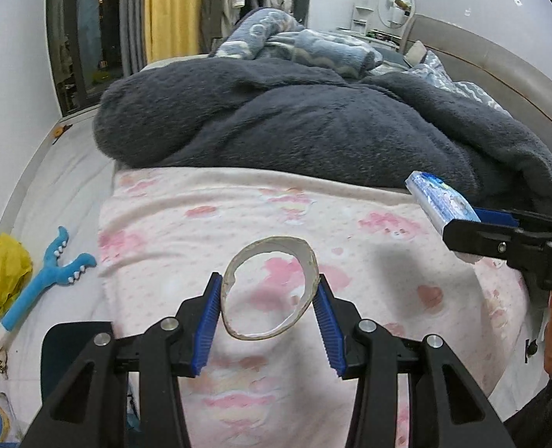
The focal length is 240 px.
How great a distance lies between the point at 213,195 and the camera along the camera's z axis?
0.218 m

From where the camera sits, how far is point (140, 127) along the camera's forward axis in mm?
208

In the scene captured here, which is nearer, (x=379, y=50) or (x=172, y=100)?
(x=172, y=100)

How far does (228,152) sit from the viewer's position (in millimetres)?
238

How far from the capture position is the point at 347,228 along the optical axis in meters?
0.219

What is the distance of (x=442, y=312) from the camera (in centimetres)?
15.6

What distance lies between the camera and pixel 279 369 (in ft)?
0.406

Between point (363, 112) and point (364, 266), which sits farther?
point (363, 112)

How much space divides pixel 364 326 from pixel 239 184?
0.194 metres

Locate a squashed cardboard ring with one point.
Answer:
[269, 287]

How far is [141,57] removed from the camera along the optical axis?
1.229m

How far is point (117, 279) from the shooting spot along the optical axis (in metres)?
0.172

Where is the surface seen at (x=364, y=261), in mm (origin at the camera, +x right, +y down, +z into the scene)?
(74, 31, 190)

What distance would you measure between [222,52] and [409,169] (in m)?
0.456

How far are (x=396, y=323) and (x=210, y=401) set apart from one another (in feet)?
0.448

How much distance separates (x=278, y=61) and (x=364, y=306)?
0.424 metres

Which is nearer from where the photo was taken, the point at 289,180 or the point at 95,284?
the point at 289,180

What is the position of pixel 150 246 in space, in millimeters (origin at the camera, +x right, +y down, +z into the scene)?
(-106, 20, 182)
